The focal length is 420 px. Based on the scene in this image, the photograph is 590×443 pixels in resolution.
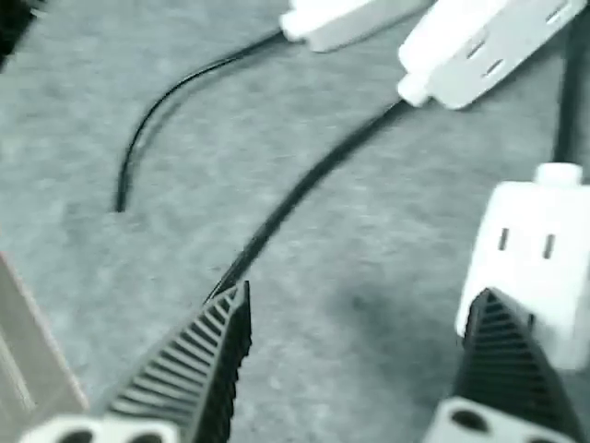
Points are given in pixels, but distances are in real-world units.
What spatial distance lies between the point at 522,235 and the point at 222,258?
0.144 meters

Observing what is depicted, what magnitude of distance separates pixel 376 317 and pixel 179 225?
12.5 cm

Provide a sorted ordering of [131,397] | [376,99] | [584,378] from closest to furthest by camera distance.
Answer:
1. [131,397]
2. [584,378]
3. [376,99]

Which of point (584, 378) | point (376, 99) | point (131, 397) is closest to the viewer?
point (131, 397)

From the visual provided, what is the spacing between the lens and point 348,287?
0.195 meters

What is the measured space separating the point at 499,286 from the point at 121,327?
209 mm

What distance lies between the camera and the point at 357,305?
0.631 ft

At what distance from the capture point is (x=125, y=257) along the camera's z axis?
10.31 inches

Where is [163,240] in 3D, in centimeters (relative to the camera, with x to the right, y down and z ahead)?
(-7.3, 1.3, 25.0)

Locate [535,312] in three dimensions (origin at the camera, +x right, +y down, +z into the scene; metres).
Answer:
(0.081, 0.030, 0.136)

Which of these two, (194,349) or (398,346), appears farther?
(398,346)

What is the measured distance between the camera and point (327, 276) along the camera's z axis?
20.0 centimetres

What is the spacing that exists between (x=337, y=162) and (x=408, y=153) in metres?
0.033

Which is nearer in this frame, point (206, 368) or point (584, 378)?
point (206, 368)

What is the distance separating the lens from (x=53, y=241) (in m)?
0.292

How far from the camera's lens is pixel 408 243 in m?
0.187

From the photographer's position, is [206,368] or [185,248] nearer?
[206,368]

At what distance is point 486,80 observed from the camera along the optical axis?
0.174 metres

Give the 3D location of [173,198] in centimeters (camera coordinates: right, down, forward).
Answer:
(-6.7, -1.2, 25.1)

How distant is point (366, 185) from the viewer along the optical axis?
0.650 feet

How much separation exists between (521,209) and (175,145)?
189 mm

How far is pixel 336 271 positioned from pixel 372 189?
42 millimetres

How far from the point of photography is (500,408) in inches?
3.09
